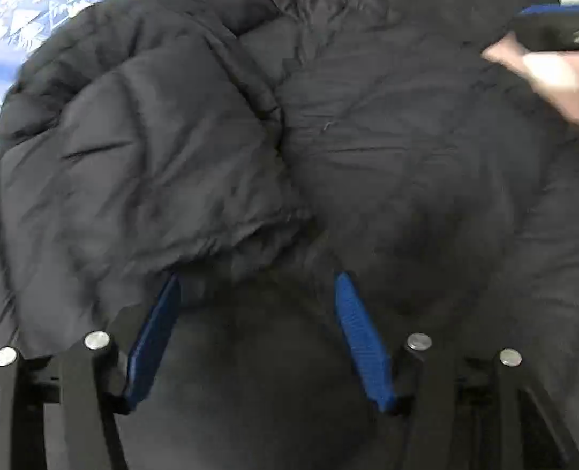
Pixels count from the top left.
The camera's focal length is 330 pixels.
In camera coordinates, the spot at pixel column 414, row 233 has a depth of 17.5 centimeters.
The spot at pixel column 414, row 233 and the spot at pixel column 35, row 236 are 22.4 centimeters apart.
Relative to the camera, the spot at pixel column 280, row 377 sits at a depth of 14.3 centimeters.
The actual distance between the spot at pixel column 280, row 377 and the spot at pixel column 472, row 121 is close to 20.4 centimeters.
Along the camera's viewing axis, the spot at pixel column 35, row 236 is 15.8 centimeters out.
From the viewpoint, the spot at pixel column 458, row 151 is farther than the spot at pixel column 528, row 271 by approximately 3.8 centimeters.
